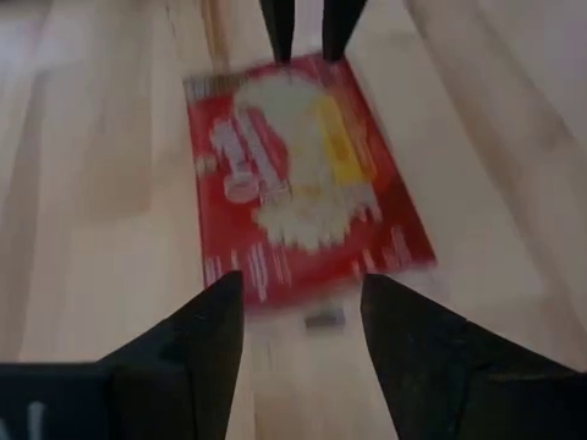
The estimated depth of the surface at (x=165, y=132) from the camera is 0.249 meters.
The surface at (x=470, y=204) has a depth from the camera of 0.206 meters.
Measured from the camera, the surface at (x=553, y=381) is 0.046 meters away.
